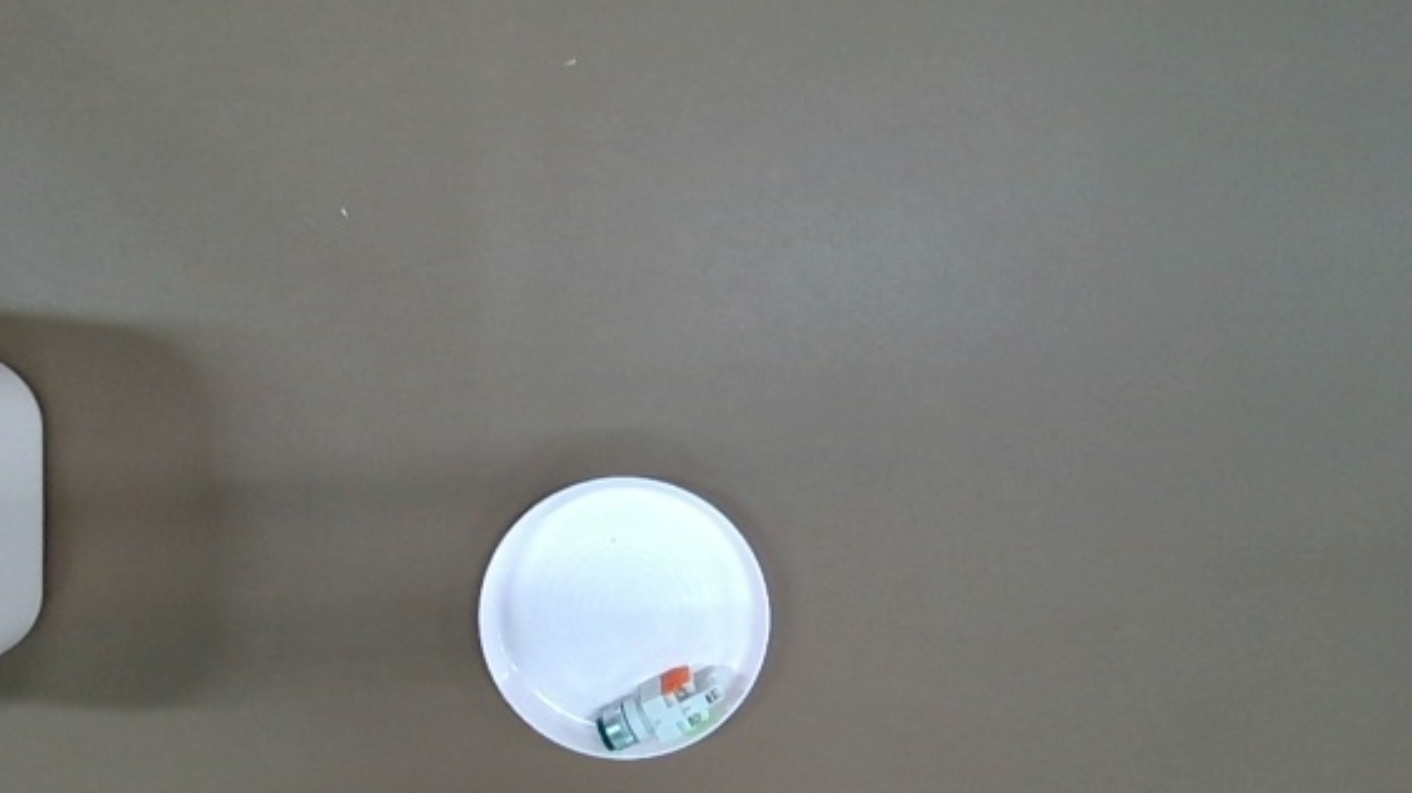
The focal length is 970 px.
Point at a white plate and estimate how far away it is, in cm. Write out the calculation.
Position in the image: (624, 579)
Edges: (479, 619), (769, 619)
Size in the image = 769 - 479 = 290 px
Physical size ≈ 18.6 cm
Distance = focal length · physical size / size in the image = 970 · 18.6 / 290 = 62.2 cm
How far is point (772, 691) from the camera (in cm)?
63.8
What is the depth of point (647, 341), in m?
0.61
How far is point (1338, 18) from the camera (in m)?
0.58
